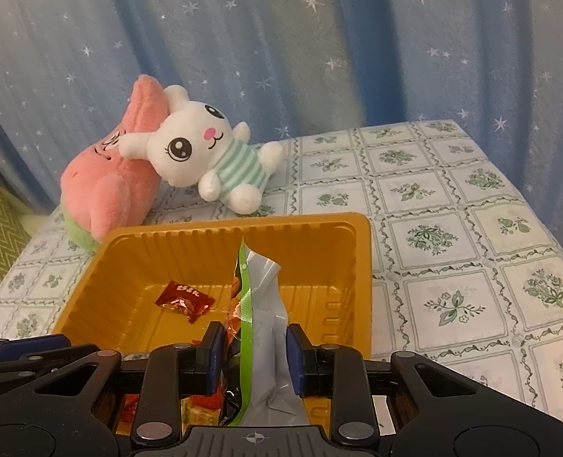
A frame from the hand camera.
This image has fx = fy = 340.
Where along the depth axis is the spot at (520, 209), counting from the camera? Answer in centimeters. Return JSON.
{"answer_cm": 32.6}
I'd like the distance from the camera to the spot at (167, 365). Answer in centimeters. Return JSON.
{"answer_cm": 7.9}
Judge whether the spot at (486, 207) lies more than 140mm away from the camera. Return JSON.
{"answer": true}
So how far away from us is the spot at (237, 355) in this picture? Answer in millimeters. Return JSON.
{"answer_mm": 119}
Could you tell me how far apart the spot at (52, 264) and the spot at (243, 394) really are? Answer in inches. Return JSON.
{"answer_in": 19.1}
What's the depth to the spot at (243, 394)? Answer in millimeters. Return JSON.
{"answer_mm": 111}
